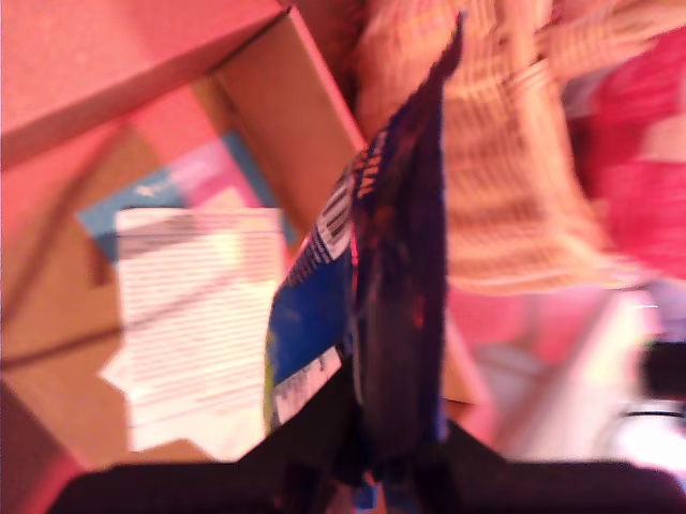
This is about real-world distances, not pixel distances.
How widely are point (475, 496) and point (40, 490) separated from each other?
0.19 meters

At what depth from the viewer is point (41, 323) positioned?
0.18m

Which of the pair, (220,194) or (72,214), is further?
(220,194)

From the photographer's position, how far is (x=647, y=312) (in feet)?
1.90

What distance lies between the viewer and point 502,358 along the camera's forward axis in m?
0.39

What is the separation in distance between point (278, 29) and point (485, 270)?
0.482ft

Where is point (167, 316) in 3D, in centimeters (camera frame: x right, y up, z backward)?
(-7.9, -2.3, -21.0)

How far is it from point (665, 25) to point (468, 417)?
182mm

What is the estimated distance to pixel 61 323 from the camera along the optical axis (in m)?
0.18

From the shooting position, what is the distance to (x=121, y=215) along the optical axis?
198 millimetres

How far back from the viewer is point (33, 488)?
0.18 meters

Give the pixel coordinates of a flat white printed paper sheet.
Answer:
(192, 321)

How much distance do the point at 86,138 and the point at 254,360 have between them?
0.12m

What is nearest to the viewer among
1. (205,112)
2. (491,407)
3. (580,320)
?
(205,112)

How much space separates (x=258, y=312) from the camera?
23.9cm

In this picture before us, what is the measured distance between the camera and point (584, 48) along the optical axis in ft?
0.54

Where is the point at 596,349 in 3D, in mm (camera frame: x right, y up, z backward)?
(248, -88, -492)

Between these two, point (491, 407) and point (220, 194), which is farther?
point (491, 407)
